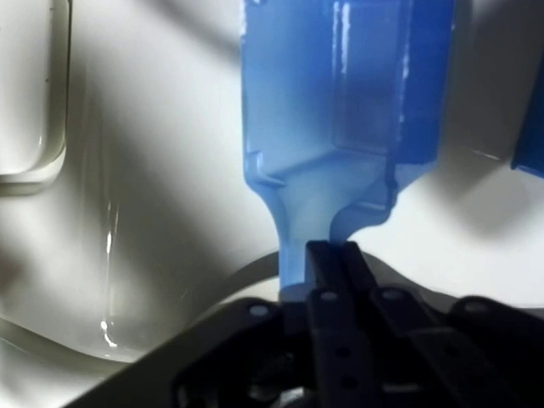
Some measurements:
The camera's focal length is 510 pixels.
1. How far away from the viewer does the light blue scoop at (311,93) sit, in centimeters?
16cm
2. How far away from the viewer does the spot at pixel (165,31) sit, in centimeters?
21cm
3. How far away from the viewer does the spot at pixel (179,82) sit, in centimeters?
22cm
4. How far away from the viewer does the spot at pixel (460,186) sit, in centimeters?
25cm
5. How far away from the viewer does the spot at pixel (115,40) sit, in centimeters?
21cm
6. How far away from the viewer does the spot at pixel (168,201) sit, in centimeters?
23cm
